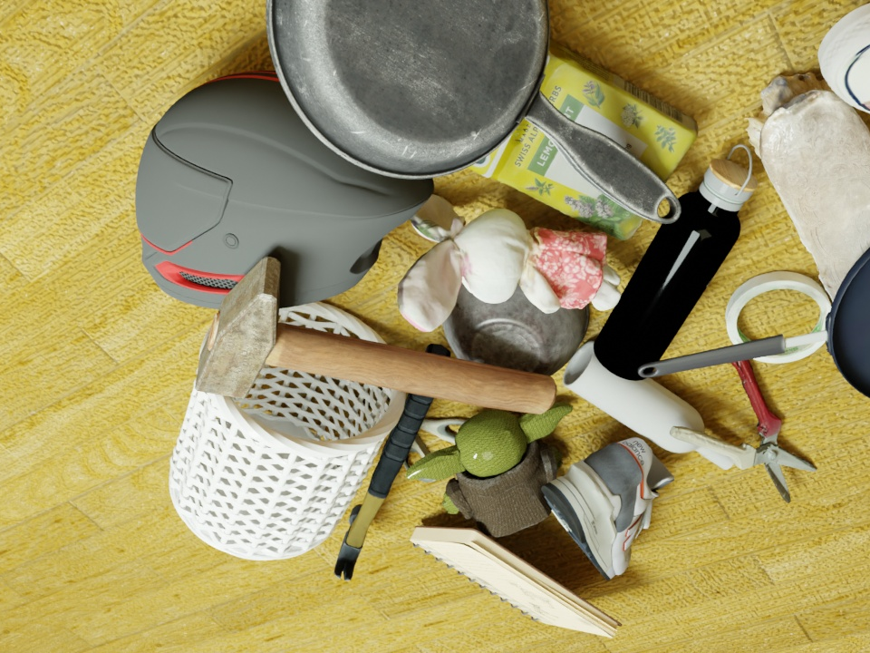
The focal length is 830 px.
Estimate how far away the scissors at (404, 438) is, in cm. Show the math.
Edge pixels: (420, 395), (377, 496)
Actual span across the view ≈ 12.0 cm
Span in the image = √((420 − 377)² + (496 − 395)²) = 110 px
Depth = focal length × actual span / span in the image = 830 × 12.0 / 110 = 90.5 cm
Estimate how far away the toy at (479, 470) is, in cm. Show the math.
Edge pixels: (406, 472), (556, 472)
Actual span across the view ≈ 15.9 cm
Span in the image = 556 − 406 = 150 px
Depth = focal length × actual span / span in the image = 830 × 15.9 / 150 = 88.0 cm
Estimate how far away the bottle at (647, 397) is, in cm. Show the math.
Edge pixels: (570, 359), (732, 464)
Actual span across the view ≈ 19.3 cm
Span in the image = √((732 − 570)² + (464 − 359)²) = 193 px
Depth = focal length × actual span / span in the image = 830 × 19.3 / 193 = 83.0 cm
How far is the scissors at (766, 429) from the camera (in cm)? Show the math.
Edge pixels: (670, 430), (814, 470)
Actual span across the view ≈ 14.9 cm
Span in the image = √((814 − 670)² + (470 − 430)²) = 149 px
Depth = focal length × actual span / span in the image = 830 × 14.9 / 149 = 83.0 cm
